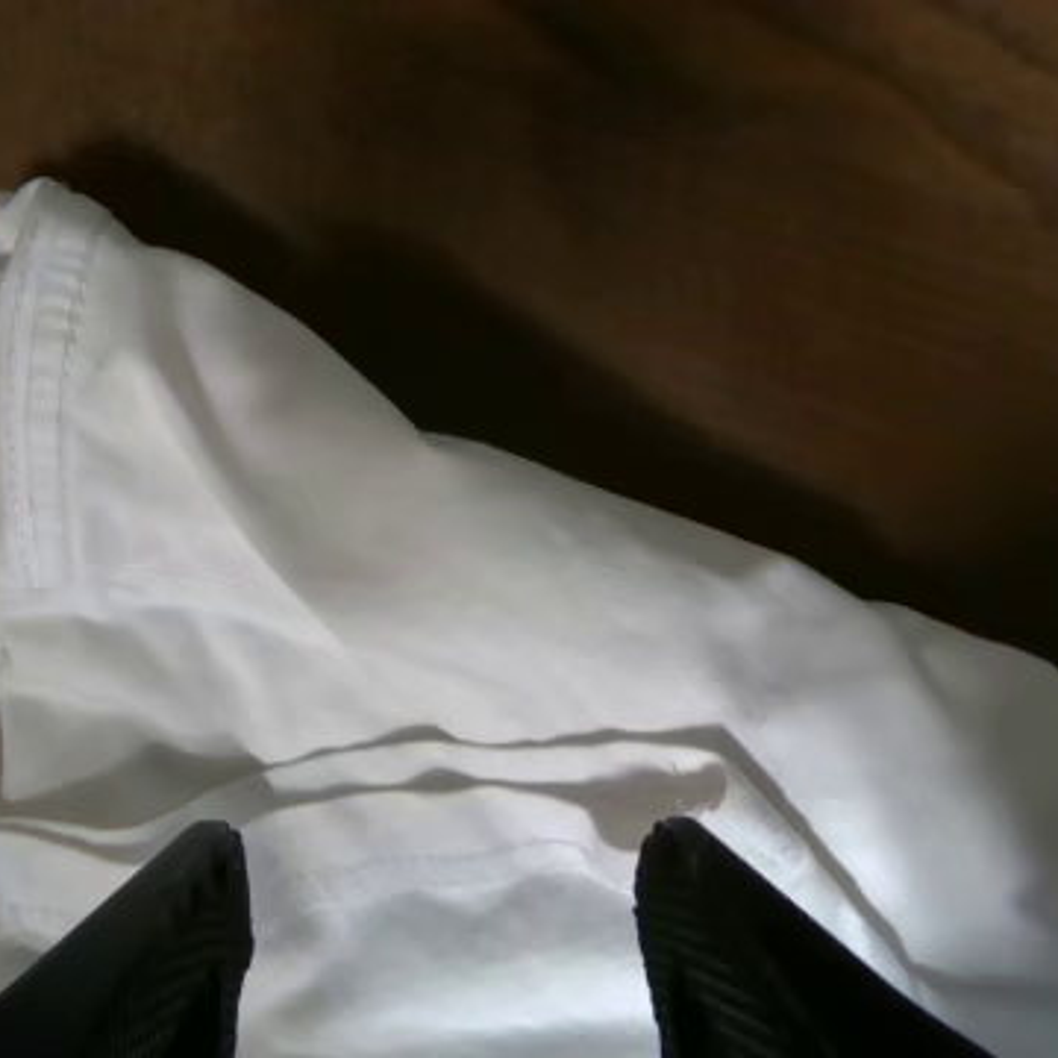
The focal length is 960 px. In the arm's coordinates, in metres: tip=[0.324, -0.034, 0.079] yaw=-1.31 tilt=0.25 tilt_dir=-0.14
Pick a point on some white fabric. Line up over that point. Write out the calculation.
White fabric: at (304, 627)
Spot straight below the gripper: (402, 641)
Gap right in the image ≈ -0.016 m
Gap up in the image ≈ 0.001 m
Image right, in the arm's axes = (cos(yaw), sin(yaw)) = (cos(-1.31), sin(-1.31)) = (0.258, -0.966)
Image up, in the arm's axes = (-sin(yaw), cos(yaw)) = (0.966, 0.258)
Move = gap right × image right + gap up × image up = -0.016 × (0.258, -0.966) + 0.001 × (0.966, 0.258) = (-0.003, 0.016) m
Target = tip + move = (0.324, -0.034) + (-0.003, 0.016) = (0.321, -0.018) m
Distance to move = √((-0.003)² + 0.016²) = 0.016 m
Lined up already (within 0.02 m)? 0.016 < 0.02, so yes
